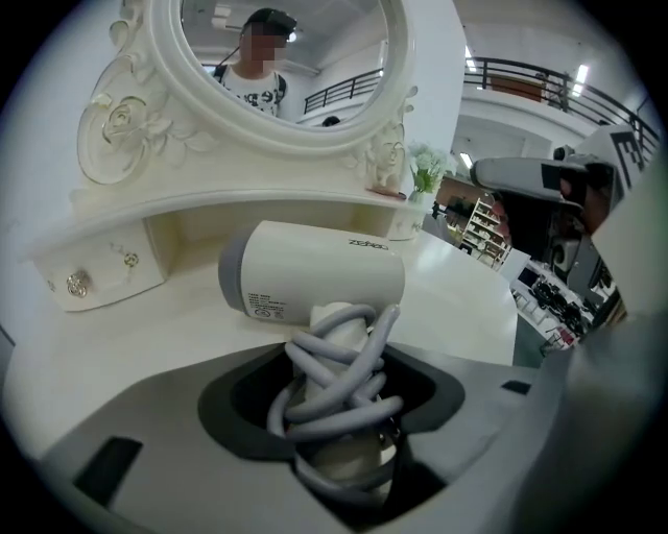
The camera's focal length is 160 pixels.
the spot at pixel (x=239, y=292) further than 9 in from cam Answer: No
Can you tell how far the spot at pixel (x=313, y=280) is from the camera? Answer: 10.1 cm
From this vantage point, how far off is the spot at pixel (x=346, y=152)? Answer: 28.5 cm
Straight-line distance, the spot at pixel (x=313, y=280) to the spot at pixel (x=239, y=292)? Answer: 5.4 cm
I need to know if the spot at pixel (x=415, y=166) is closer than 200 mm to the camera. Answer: No
